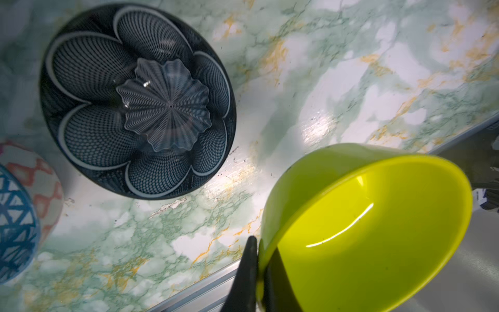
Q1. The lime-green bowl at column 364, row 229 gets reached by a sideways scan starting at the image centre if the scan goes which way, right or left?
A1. Right.

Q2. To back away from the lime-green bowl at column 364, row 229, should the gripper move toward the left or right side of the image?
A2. Left.

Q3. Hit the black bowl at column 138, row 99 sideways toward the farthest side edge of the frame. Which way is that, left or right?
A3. Right.

